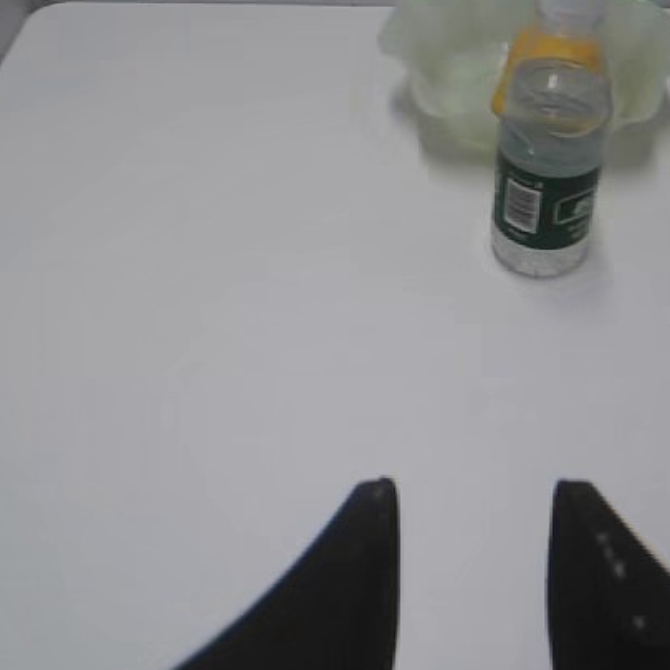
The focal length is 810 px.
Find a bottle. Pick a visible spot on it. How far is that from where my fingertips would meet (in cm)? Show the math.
Where the fingertips would meet: at (473, 562), depth: about 12.0 cm
Bottle: at (556, 103), depth: about 39.8 cm
Forward = object depth - fingertip depth = 39.8 - 12.0 = 27.8 cm
Right of the fingertips: about 4.7 cm
Down from the fingertips: about -14.2 cm
Straight-line distance = sqrt(forward^2 + right^2 + down^2) = sqrt(27.8^2 + 4.7^2 + (-14.2)^2) = 31.6 cm
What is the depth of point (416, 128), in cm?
57.0
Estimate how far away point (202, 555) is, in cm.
36.0
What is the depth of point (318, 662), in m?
0.073
